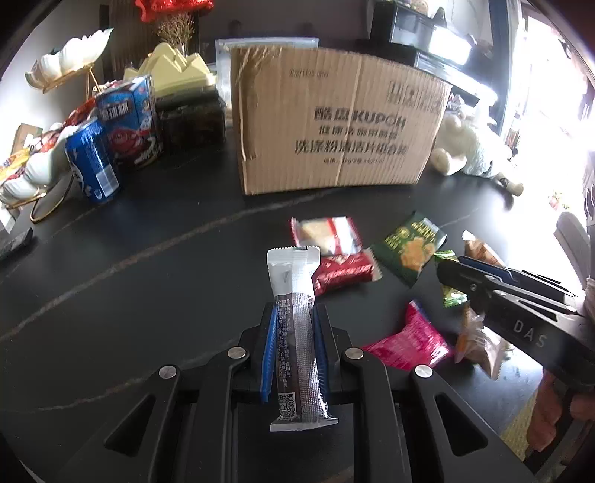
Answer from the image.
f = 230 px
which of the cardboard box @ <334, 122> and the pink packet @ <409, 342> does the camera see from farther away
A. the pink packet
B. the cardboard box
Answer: B
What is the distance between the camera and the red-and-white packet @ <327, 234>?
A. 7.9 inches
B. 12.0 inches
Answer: A
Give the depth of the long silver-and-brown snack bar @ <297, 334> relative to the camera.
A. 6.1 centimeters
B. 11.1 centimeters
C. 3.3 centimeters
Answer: B
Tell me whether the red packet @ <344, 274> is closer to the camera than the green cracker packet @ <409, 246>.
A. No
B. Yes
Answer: B
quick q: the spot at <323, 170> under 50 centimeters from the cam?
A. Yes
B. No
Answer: A
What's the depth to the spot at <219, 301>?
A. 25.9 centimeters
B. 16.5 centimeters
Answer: B
